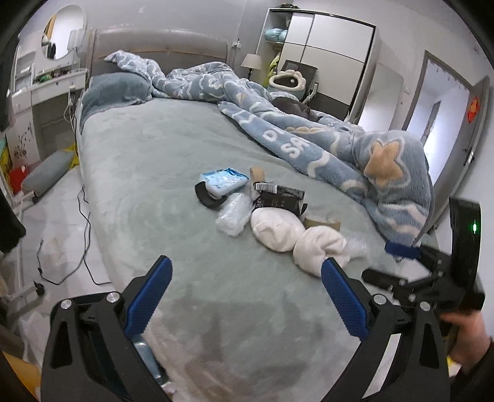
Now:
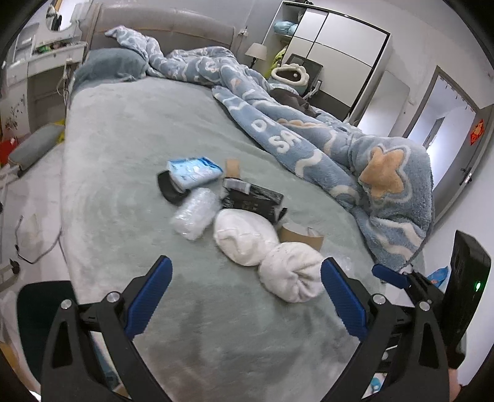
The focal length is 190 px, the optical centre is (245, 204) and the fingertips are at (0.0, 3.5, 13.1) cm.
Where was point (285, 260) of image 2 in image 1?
[314, 239]
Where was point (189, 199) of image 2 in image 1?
[227, 203]
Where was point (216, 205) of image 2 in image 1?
[250, 205]
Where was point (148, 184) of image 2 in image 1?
[186, 195]
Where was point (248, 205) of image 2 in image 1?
[276, 203]
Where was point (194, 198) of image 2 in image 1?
[233, 201]
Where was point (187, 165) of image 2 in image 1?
[217, 176]
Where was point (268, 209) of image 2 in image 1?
[293, 204]
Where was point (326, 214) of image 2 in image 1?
[340, 206]
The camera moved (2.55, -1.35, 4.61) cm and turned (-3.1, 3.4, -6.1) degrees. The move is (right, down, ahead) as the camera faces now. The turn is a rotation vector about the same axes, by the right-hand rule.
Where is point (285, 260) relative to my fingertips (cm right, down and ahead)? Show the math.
Same point in image 1: (314, 239)
Lens distortion: small
Without the rotation = (314, 239) rotated by (3.1, -3.4, 6.1) degrees = (298, 234)
Shift in y = 234 - 260 = -26 px
Pixels from centre = 234 - 204 = 30 px
Depth = (focal length · move down - pixels from centre · move ahead) / shift = (190 · (-1.35) - 30 · 4.61) / (-26) = (-256.5 - 138.3) / (-26) = -394.8 / (-26) = 15.2 cm
Right of the camera ≈ 3.3 cm
Down from the camera ≈ 4.7 cm
From the fingertips = (right, down, depth) - fingertips = (3.3, 4.7, 15.2) - (0.0, 3.5, 13.1) = (3.3, 1.2, 2.1) cm
Between the fingers? no
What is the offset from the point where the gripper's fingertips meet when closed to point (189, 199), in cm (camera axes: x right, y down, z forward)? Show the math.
Same point in image 1: (227, 203)
Lens distortion: too large to triangulate
Estimated depth ≈ 20.7 cm
Right of the camera ≈ -6.3 cm
Down from the camera ≈ -0.6 cm
From the fingertips = (right, down, depth) - fingertips = (-6.3, -0.6, 20.7) - (0.0, 3.5, 13.1) = (-6.3, -4.1, 7.6) cm
Between the fingers? no
